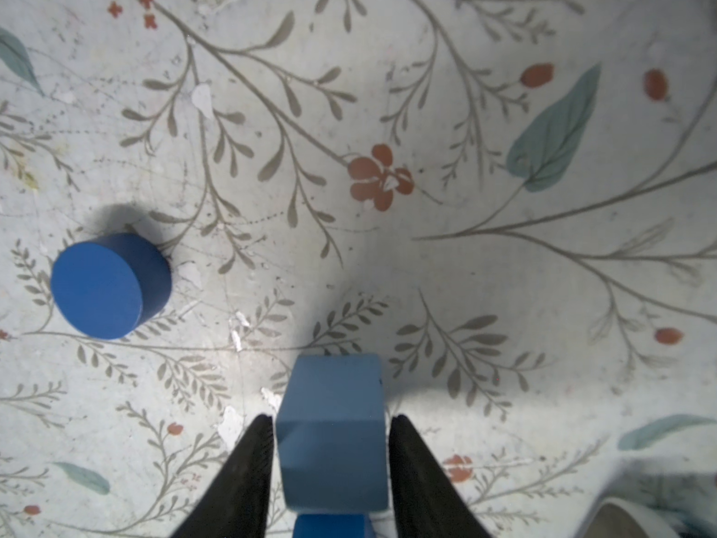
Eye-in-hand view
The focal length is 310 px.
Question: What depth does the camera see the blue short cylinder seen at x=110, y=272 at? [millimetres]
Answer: 92

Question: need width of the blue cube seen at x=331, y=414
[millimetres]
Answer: 29

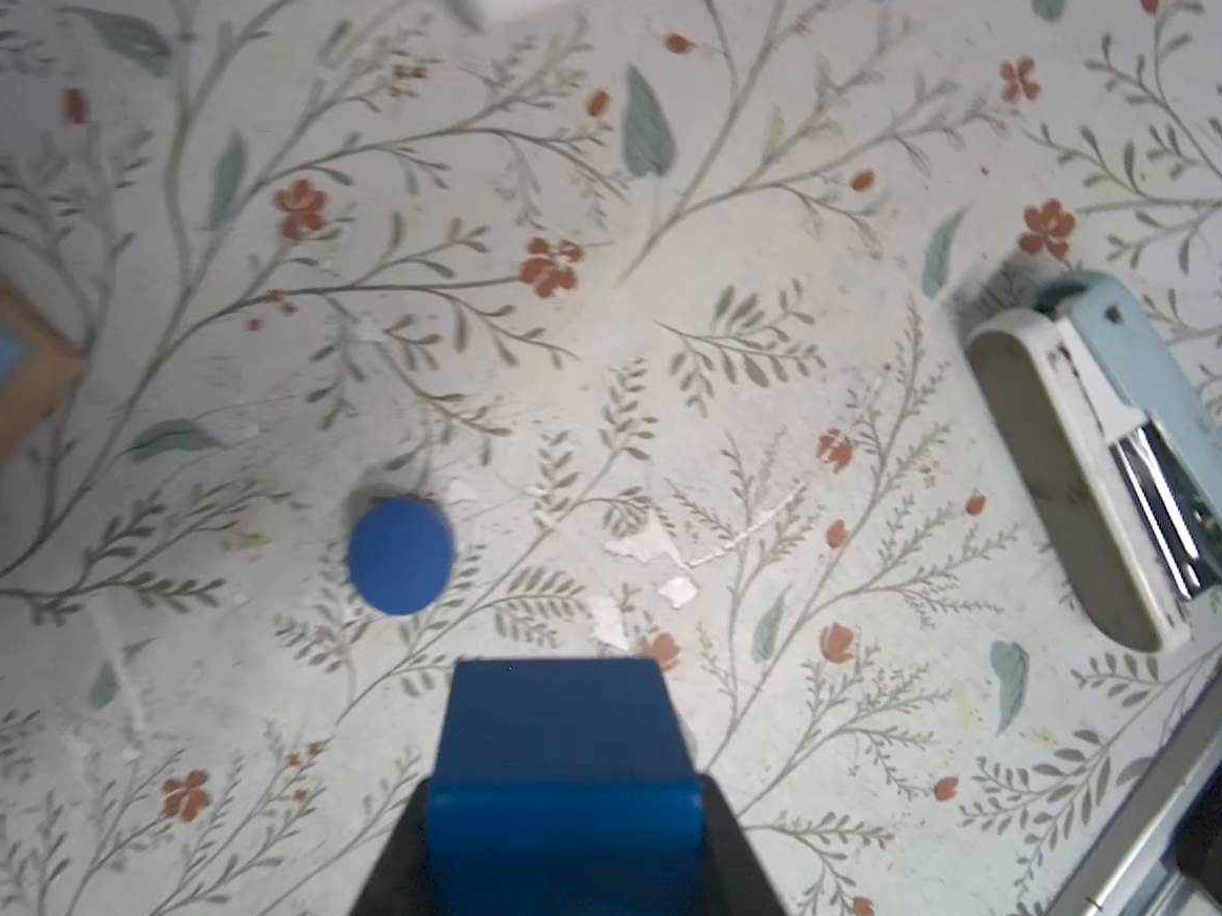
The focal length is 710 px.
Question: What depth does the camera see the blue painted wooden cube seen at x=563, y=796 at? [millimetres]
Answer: 78

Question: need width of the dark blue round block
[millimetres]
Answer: 29

